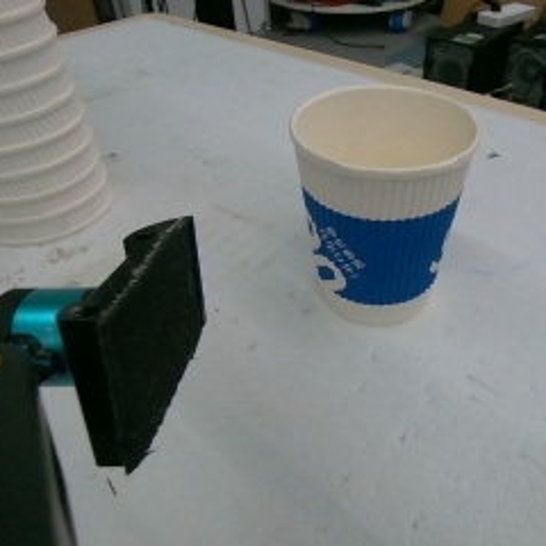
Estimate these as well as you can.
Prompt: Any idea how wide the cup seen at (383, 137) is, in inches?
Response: Best guess: 2.5 in.

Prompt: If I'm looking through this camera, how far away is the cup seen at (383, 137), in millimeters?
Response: Maybe 242 mm.

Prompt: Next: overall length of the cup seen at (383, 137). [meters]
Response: Around 0.112 m long.

